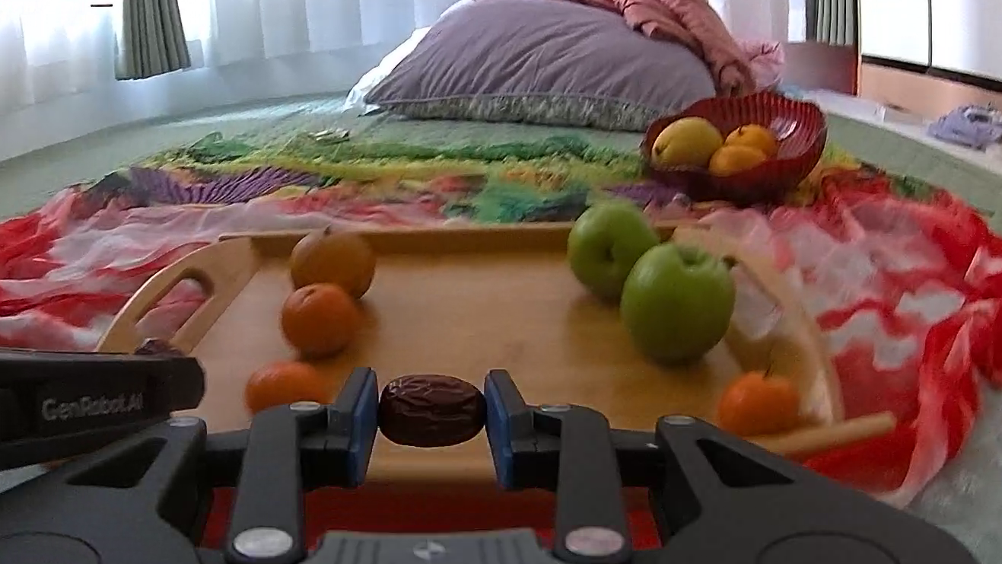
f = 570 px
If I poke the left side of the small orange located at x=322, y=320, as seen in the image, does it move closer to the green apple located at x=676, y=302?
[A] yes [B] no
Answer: [A] yes
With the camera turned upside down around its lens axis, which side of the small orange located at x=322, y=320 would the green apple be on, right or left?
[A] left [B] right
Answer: [A] left
